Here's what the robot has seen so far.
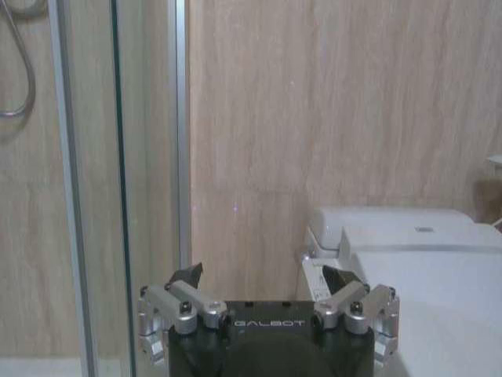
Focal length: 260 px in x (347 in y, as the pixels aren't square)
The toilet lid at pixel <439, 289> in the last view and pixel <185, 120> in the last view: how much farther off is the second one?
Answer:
I'd say 266 millimeters.
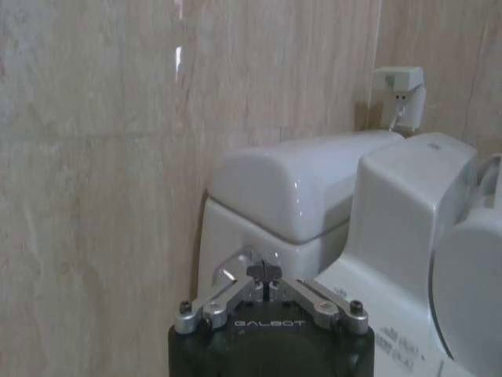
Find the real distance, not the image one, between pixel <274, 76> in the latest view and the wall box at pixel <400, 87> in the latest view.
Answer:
My estimate is 382 millimeters.
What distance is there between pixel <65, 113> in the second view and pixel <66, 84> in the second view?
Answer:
About 18 millimeters.
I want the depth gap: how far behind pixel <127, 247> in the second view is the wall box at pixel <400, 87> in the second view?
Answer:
About 346 millimeters.
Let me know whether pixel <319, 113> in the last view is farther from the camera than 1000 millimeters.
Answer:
no
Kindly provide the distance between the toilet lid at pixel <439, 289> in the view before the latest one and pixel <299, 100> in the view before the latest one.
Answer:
482 millimeters or so.
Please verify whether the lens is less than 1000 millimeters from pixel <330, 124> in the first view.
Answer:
yes
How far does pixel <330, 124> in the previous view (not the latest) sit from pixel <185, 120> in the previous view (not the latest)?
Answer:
Roughly 421 millimeters.
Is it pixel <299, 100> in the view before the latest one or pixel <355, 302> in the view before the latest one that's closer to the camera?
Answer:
Pixel <355, 302> in the view before the latest one, by the look of it.
